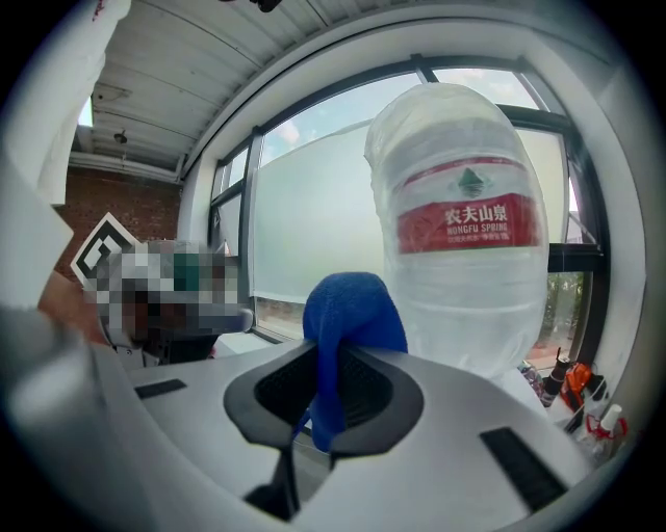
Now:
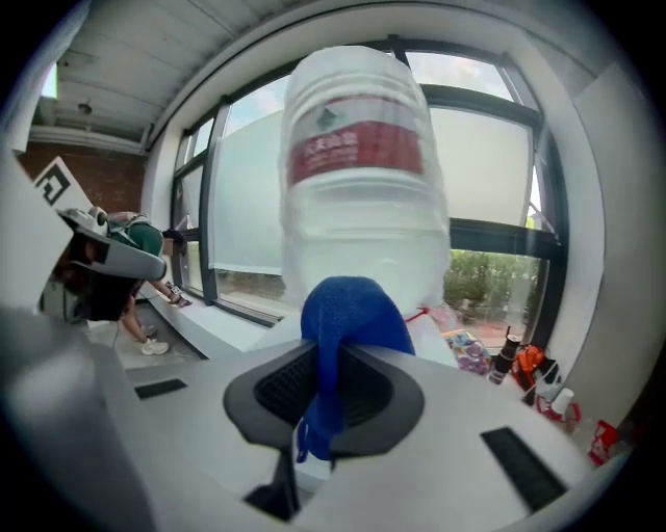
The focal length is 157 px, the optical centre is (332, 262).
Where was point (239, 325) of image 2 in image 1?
hidden
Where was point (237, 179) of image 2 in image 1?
[277, 208]
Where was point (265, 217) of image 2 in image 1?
[309, 248]
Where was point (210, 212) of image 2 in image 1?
[250, 241]
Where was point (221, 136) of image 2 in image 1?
[257, 166]
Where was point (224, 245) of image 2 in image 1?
[263, 274]
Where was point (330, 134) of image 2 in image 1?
[477, 203]
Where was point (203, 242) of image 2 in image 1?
[243, 270]
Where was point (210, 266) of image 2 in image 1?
[250, 294]
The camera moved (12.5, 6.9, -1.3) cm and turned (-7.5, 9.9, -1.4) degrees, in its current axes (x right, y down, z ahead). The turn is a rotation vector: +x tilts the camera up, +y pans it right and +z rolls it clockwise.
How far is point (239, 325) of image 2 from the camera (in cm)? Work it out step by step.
Match in image 1: hidden, so can't triangulate
Estimated depth ≈ 100.4 cm
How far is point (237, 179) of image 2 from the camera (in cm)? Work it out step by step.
Match in image 1: (277, 208)
Lens distortion: too large to triangulate
Estimated depth ≈ 108.3 cm
